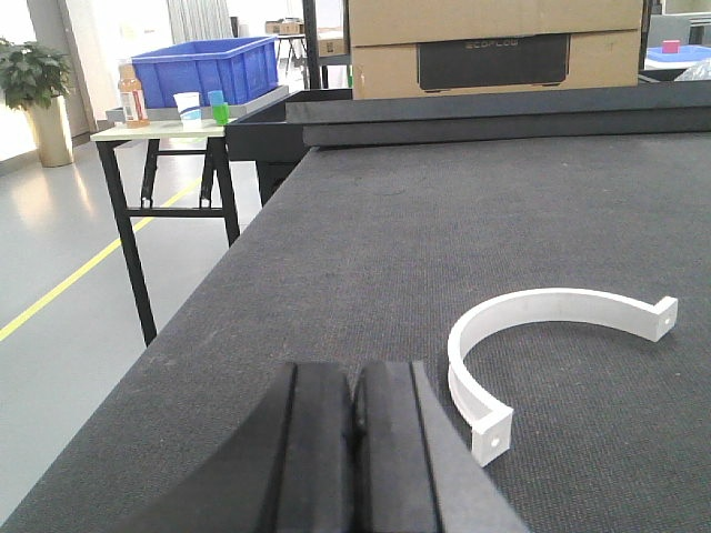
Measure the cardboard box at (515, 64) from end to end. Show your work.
Actual size ≈ 49.5 cm
Edges: (353, 74), (638, 57)
Apparent size = √((638 - 353)² + (74 - 57)²) = 286 px
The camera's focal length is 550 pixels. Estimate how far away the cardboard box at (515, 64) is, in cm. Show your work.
Distance from the camera = focal length · actual size / apparent size = 550 · 49.5 / 286 = 95.2 cm
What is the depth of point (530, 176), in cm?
74.2
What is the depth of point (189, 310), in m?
0.476
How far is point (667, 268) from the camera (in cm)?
46.2
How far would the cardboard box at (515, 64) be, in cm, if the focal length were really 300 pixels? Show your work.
Distance from the camera = focal length · actual size / apparent size = 300 · 49.5 / 286 = 51.9 cm
